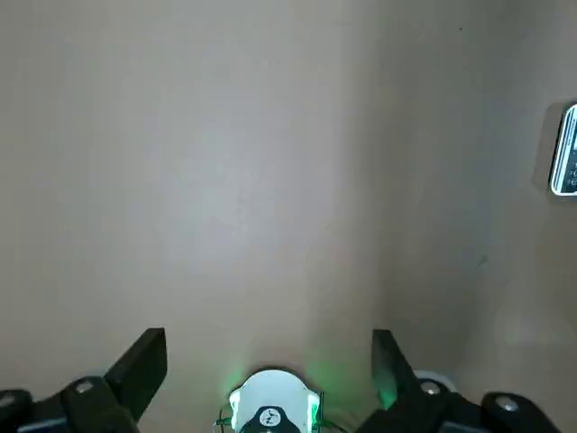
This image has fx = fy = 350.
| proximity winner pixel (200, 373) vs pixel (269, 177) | pixel (269, 177) |
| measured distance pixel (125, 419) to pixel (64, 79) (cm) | 65.7 |
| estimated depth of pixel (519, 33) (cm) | 53.5 |
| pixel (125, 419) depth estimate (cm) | 7.7 |
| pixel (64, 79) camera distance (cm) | 57.0 |
